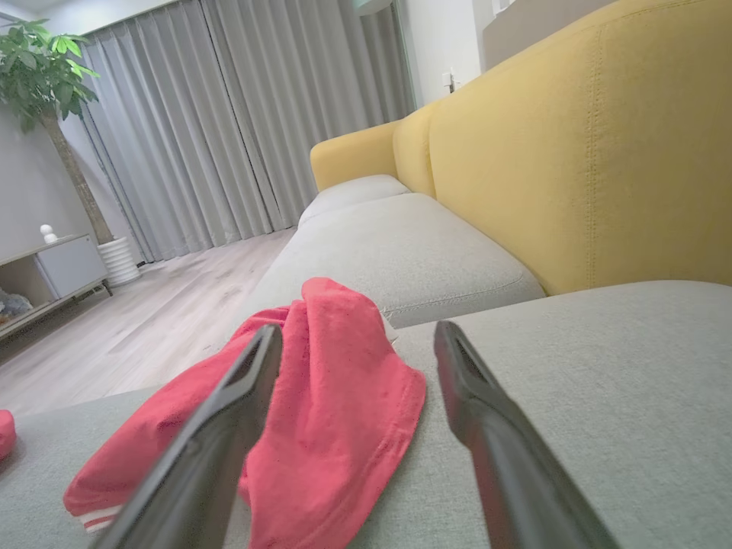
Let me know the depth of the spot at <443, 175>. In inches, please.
51.8 in from the camera.
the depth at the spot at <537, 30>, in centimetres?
113.8 cm or so.
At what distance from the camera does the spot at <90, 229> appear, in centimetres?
It's roughly 302.3 cm from the lens.
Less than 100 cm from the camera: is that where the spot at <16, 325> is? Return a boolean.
false
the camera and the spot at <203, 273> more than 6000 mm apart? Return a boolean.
false
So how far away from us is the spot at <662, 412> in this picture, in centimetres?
That's 23.7 cm.
